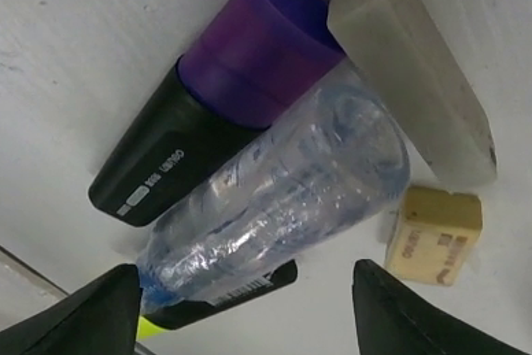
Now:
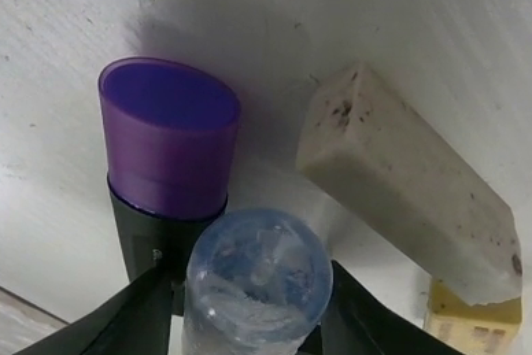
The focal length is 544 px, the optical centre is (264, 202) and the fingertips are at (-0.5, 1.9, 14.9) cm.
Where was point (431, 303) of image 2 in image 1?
[403, 211]
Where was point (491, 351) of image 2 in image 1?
[451, 263]
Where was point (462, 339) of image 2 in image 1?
[429, 248]
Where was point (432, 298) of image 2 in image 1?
[404, 206]
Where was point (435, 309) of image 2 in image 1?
[407, 215]
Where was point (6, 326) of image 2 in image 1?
out of view
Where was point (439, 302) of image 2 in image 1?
[411, 210]
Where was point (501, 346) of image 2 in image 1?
[461, 254]
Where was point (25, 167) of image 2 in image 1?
[19, 55]
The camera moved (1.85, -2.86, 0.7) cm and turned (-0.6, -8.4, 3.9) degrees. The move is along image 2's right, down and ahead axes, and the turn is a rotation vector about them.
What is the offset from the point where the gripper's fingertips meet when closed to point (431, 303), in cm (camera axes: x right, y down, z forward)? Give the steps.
Same point in image 1: (403, 211)
Lens distortion: small
With the camera's turn undone = (403, 211) rotated by (0.6, 8.4, -3.9) degrees = (492, 193)
Parallax in y = 193 - 303 = -110 px
Pixels from centre = 193 - 202 = -9 px
Depth = (focal length * move down - pixels from centre * move ahead) / parallax = (544 * (-2.86) - (-9) * 0.7) / (-110) = (-1555.84 - (-6.3)) / (-110) = -1549.54 / (-110) = 14.1 cm
Right of the camera = (x - centre x) * depth / focal length = (431 - 264) * 14.1 / 544 = 4.3 cm
Down from the camera = (y - centre y) * depth / focal length = (303 - 202) * 14.1 / 544 = 2.6 cm
Offset = (right, down, depth) - fingertips = (4.3, 2.6, 14.1) - (-0.5, 1.9, 14.9) = (4.8, 0.7, -0.8) cm
Would the fingertips close on that exact spot? maybe
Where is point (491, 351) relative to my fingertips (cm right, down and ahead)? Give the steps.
Same point in image 1: (451, 263)
Lens distortion: small
With the camera's turn undone = (451, 263) rotated by (0.6, 8.4, -3.9) degrees = (549, 245)
Parallax in y = 245 - 351 = -106 px
Pixels from centre = 245 - 202 = 43 px
Depth = (focal length * move down - pixels from centre * move ahead) / parallax = (544 * (-2.86) - 43 * 0.7) / (-106) = (-1555.84 - 30.1) / (-106) = -1585.94 / (-106) = 15.0 cm
Right of the camera = (x - centre x) * depth / focal length = (491 - 264) * 15.0 / 544 = 6.3 cm
Down from the camera = (y - centre y) * depth / focal length = (351 - 202) * 15.0 / 544 = 4.1 cm
Offset = (right, down, depth) - fingertips = (6.3, 4.1, 15.0) - (-0.5, 1.9, 14.9) = (6.8, 2.2, 0.1) cm
Would the fingertips close on that exact spot? no
